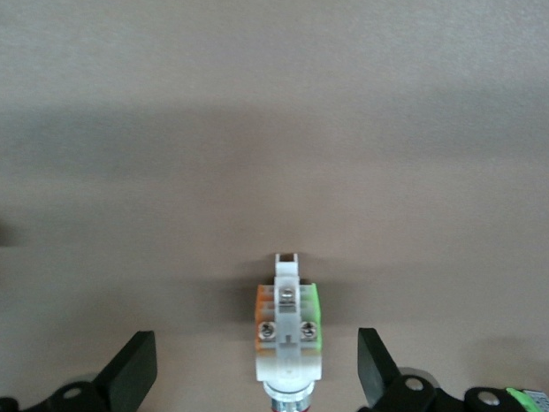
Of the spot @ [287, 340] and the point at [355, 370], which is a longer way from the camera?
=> the point at [355, 370]
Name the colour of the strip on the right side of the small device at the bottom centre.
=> bright green
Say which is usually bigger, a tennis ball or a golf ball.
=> a tennis ball
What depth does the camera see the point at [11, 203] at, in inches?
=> 6.5 inches
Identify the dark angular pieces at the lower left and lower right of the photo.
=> They look like the fingers of a gripper.
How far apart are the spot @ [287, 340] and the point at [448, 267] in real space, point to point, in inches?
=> 3.7 inches
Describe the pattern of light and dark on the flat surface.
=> soft, blurry shadow bands
